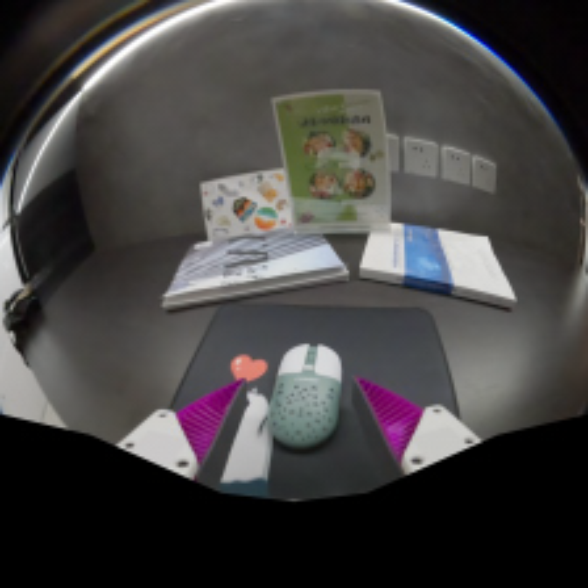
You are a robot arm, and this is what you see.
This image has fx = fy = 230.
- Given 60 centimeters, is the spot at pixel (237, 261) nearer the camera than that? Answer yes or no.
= Yes.
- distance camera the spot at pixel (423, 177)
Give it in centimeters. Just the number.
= 42.6
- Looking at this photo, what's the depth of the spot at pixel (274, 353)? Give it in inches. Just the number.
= 9.9
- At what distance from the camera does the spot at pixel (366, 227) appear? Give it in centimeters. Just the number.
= 45.9
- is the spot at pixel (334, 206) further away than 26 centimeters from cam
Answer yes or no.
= Yes.
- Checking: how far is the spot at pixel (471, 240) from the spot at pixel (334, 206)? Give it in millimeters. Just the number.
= 326
